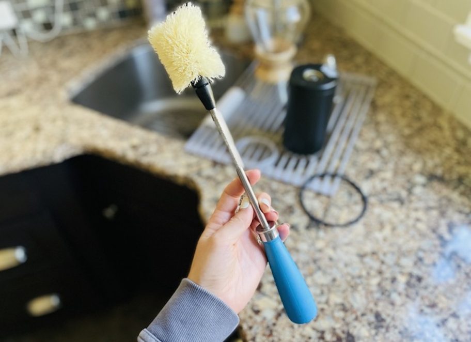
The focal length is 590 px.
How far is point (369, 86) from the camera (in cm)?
120.9
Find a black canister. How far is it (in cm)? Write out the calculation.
Position in the image: (308, 108)
Opposite edges: (301, 153), (315, 64)
Span in pixels = sqrt((315 - 301)^2 + (153 - 64)^2) = 90 px
Real span: about 15.1 cm
Depth = focal length * real span / span in pixels = 590 * 15.1 / 90 = 99.0 cm
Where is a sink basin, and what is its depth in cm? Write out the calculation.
Position in the image: (150, 93)
Opposite edges: (74, 93), (234, 82)
Span in pixels = sqrt((234 - 74)^2 + (93 - 82)^2) = 160 px
Real span: about 38.1 cm
Depth = focal length * real span / span in pixels = 590 * 38.1 / 160 = 140.5 cm
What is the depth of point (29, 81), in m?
1.270
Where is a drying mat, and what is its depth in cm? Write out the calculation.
Position in the image: (267, 130)
Opposite edges: (189, 138), (360, 128)
Span in pixels = sqrt((360 - 189)^2 + (138 - 128)^2) = 171 px
Real span: about 32.4 cm
Depth = focal length * real span / span in pixels = 590 * 32.4 / 171 = 111.8 cm
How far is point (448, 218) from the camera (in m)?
0.952
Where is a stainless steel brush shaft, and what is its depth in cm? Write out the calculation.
Position in the image: (239, 166)
Opposite edges: (214, 108), (267, 230)
Span in pixels = sqrt((267 - 214)^2 + (230 - 108)^2) = 133 px
Real span: about 17.2 cm
Depth = focal length * real span / span in pixels = 590 * 17.2 / 133 = 76.3 cm
